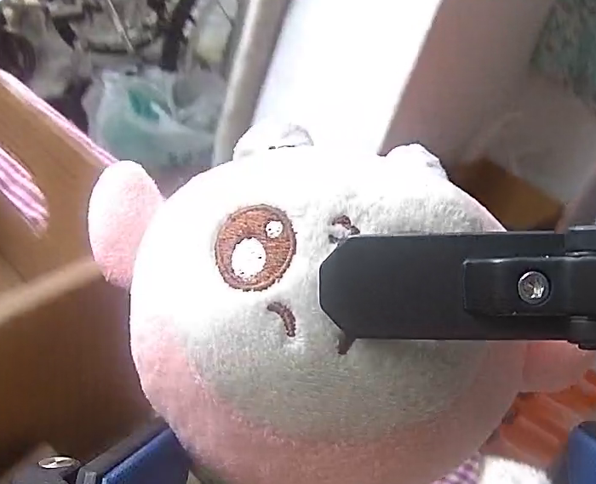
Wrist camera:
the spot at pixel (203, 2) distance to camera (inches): 47.9
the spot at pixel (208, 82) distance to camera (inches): 50.5
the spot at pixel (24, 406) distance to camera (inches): 8.1
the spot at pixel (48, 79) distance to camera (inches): 59.1
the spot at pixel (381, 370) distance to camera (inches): 4.4
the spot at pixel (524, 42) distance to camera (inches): 46.2
